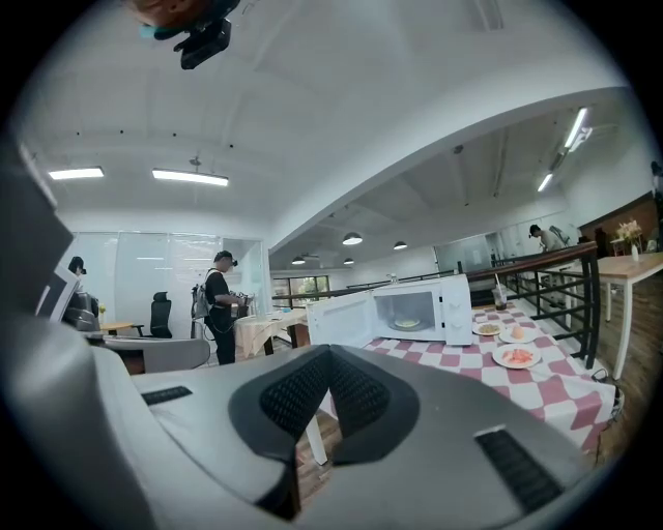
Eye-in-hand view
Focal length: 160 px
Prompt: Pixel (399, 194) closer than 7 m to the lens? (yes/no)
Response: Yes

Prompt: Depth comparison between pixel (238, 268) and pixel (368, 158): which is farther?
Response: Pixel (238, 268)

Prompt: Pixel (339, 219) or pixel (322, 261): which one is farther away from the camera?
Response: Pixel (322, 261)

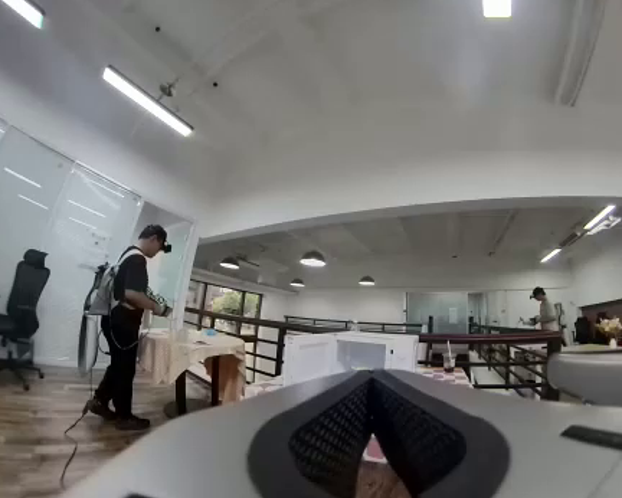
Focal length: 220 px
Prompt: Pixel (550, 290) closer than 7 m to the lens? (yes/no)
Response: Yes

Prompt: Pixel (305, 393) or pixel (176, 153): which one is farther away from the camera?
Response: Pixel (176, 153)

